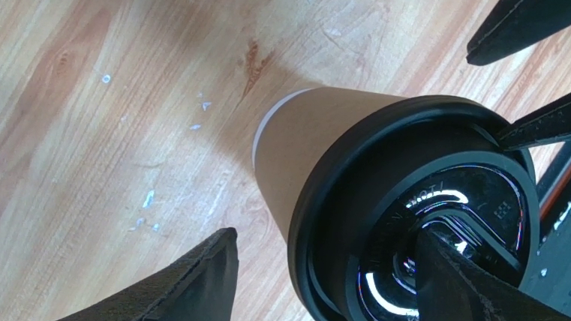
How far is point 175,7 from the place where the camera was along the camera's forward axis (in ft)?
0.654

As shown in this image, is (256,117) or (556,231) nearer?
(256,117)

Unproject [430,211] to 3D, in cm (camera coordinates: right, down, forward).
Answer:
(4.2, 1.5, 13.7)

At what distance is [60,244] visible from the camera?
21.2cm

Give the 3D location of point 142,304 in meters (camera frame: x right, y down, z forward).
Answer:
(-0.025, 0.026, 0.087)

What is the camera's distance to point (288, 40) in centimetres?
22.0

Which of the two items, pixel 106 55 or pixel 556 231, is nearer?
pixel 106 55

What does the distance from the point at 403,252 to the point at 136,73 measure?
128mm

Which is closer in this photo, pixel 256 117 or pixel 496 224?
pixel 496 224

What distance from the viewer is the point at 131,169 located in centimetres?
21.3

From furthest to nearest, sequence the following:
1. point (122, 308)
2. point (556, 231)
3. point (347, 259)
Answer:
point (556, 231), point (347, 259), point (122, 308)

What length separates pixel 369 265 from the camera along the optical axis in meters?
0.136

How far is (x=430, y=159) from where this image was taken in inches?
5.10

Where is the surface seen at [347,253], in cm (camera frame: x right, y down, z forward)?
(1.7, 2.6, 13.2)

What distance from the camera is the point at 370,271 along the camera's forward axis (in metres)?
0.137

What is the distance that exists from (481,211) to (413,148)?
3.2 centimetres

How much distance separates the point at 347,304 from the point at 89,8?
14.3cm

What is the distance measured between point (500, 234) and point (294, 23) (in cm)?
12.6

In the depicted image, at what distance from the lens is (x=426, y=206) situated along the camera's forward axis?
136 millimetres

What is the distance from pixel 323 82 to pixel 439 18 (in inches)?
2.75

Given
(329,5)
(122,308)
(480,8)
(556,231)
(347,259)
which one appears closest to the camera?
(122,308)

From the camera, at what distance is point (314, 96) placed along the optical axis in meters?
0.201

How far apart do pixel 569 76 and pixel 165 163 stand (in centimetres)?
24.3
